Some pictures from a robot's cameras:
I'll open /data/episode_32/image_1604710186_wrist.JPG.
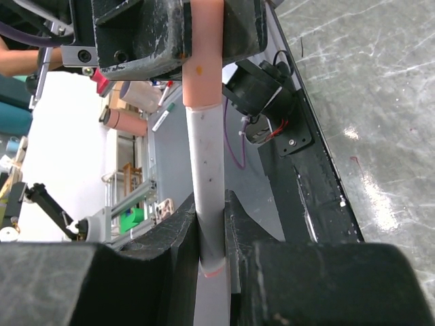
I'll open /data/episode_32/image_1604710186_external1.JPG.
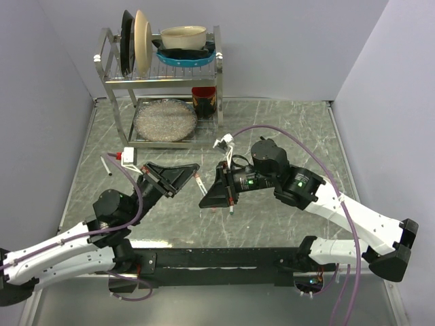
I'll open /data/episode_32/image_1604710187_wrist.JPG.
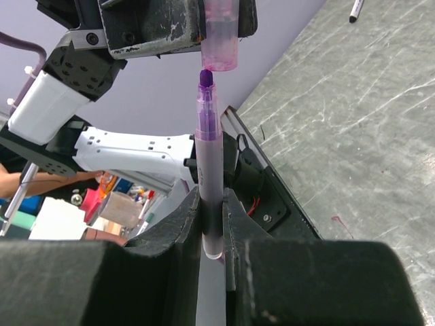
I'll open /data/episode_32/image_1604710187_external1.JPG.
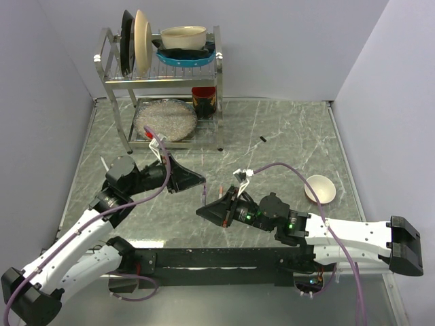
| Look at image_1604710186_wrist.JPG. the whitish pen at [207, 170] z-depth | 10.2 centimetres |
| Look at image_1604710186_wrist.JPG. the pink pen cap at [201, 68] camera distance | 7.7 centimetres |
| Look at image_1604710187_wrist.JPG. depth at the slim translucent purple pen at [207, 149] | 10.4 centimetres |
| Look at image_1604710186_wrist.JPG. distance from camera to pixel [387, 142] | 38.6 centimetres |
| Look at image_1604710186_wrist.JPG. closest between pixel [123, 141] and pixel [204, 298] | Pixel [204, 298] |
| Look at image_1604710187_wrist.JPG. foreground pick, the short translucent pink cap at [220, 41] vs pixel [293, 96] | The short translucent pink cap at [220, 41] |
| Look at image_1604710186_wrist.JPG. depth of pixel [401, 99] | 38.4 centimetres |
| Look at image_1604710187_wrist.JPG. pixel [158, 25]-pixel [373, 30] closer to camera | Pixel [158, 25] |
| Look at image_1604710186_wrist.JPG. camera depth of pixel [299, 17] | 55.7 centimetres |
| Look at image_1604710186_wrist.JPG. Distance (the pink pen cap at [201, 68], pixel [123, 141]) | 256.0 centimetres |
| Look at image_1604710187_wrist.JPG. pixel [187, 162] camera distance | 40.1 centimetres |
